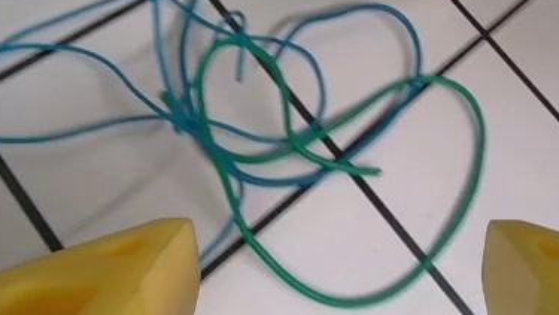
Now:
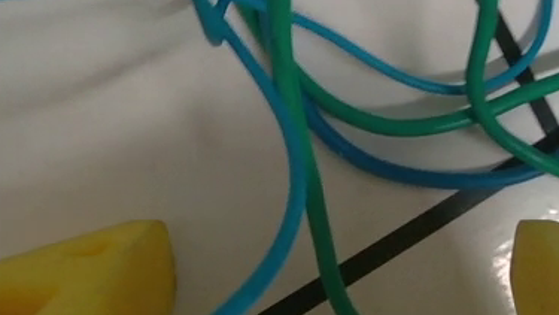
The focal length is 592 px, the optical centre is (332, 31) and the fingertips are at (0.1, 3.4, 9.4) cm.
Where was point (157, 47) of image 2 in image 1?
[151, 147]
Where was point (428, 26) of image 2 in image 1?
[267, 114]
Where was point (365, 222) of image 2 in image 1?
[258, 206]
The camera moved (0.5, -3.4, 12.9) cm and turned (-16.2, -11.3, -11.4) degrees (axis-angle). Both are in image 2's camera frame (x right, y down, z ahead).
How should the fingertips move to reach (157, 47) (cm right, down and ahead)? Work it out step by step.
In image 1: (151, 147)
Lens distortion: small
Corrected for the turn = (151, 147) rotated by (16.2, 11.3, 11.4) degrees = (272, -48)
Parallax in x = 272 − 157 = 115 px
Pixels from centre = 272 − 332 = -60 px
Depth = (focal length × move right − pixels from centre × move ahead) ÷ parallax = (592 × 0.5 − (-60) × 12.9) ÷ 115 = (296 − (-774)) ÷ 115 = 1070 ÷ 115 = 9.3 cm
Right of the camera = (x − centre x) × depth ÷ focal length = (157 − 332) × 9.3 ÷ 592 = -2.7 cm
Down from the camera = (y − centre y) × depth ÷ focal length = (47 − 31) × 9.3 ÷ 592 = 0.3 cm
From the fingertips = (right, down, depth) − fingertips = (-2.7, 0.3, 9.3) − (0.1, 3.4, 9.4) = (-2.8, -3.1, -0.1) cm
If I closed now, would that point be between the fingertips? no
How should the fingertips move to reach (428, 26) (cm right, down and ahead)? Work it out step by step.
In image 1: (267, 114)
Lens distortion: small
Corrected for the turn = (267, 114) rotated by (16.2, 11.3, 11.4) degrees = (386, -57)
Parallax in y = -57 − 26 = -83 px
Pixels from centre = -57 − 31 = -88 px
Depth = (focal length × move down − pixels from centre × move ahead) ÷ parallax = (592 × (-3.4) − (-88) × 12.9) ÷ (-83) = (-2012.8 − (-1135.2)) ÷ (-83) = -877.6 ÷ (-83) = 10.6 cm
Right of the camera = (x − centre x) × depth ÷ focal length = (428 − 332) × 10.6 ÷ 592 = 1.7 cm
Down from the camera = (y − centre y) × depth ÷ focal length = (26 − 31) × 10.6 ÷ 592 = -0.1 cm
From the fingertips = (right, down, depth) − fingertips = (1.7, -0.1, 10.6) − (0.1, 3.4, 9.4) = (1.6, -3.5, 1.2) cm
If I closed now, would that point be between the fingertips? no
